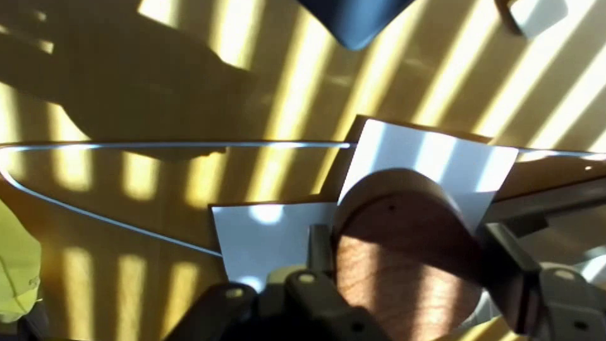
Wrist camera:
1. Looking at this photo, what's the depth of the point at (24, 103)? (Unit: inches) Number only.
8.0
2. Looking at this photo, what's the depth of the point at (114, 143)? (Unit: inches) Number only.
8.6
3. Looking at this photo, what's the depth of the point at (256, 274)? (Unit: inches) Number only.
11.1
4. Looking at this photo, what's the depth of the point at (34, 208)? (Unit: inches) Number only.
9.6
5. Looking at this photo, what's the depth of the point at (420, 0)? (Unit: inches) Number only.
7.0
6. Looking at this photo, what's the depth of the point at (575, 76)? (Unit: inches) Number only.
7.9
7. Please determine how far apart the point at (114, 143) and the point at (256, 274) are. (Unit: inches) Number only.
4.6
